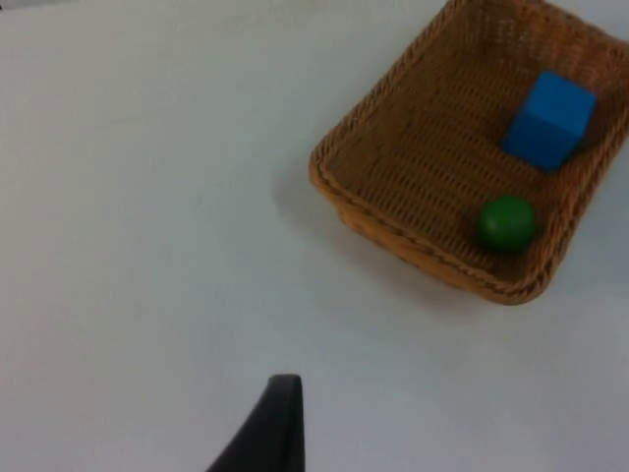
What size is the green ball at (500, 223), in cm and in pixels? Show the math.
Physical size ≈ 4.1 cm
Edge pixels: (478, 223), (535, 223)
Size in pixels = 535 − 478 = 57 px
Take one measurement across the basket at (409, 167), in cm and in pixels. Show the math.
Physical size ≈ 18.4 cm
Edge pixels: (381, 80), (592, 193)
Size in pixels = √((592 − 381)² + (193 − 80)²) = 239 px
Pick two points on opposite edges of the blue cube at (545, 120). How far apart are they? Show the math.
Physical size ≈ 5.1 cm
Edge pixels: (521, 108), (581, 138)
Size in pixels = √((581 − 521)² + (138 − 108)²) = 67 px
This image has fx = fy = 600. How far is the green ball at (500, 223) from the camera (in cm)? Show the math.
Depth = focal length × physical size / size in pixels = 600 × 4.1 / 57 = 43.2 cm
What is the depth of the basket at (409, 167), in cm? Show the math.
Depth = focal length × physical size / size in pixels = 600 × 18.4 / 239 = 46.2 cm
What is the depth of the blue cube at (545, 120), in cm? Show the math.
Depth = focal length × physical size / size in pixels = 600 × 5.1 / 67 = 45.7 cm
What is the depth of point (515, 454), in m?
0.41
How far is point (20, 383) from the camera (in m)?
0.42
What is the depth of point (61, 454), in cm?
39.5
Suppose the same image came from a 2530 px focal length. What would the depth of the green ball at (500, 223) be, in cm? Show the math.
Depth = focal length × physical size / size in pixels = 2530 × 4.1 / 57 = 182.0 cm
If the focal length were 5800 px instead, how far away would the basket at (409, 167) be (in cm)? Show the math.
Depth = focal length × physical size / size in pixels = 5800 × 18.4 / 239 = 446.5 cm
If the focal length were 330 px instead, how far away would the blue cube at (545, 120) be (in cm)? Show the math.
Depth = focal length × physical size / size in pixels = 330 × 5.1 / 67 = 25.1 cm
